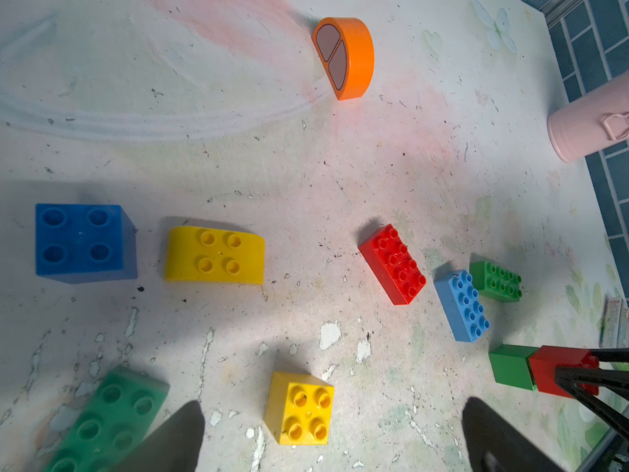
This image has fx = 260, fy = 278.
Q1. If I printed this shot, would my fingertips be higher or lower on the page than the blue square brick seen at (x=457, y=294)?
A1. lower

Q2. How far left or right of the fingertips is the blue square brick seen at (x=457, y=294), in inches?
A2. right: 5.0 inches

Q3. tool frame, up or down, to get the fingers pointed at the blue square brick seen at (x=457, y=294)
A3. down

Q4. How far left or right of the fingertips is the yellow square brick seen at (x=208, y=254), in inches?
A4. left: 3.1 inches

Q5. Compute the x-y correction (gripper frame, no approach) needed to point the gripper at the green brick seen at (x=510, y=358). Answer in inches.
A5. right: 7.4 inches; down: 5.2 inches

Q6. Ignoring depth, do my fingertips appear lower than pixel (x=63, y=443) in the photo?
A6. no

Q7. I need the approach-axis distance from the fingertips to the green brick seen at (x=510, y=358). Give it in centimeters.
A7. 14.1 centimeters

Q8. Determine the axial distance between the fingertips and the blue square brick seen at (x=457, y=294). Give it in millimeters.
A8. 159 millimeters

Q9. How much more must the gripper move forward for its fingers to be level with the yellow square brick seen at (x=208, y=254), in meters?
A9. 0.088 meters

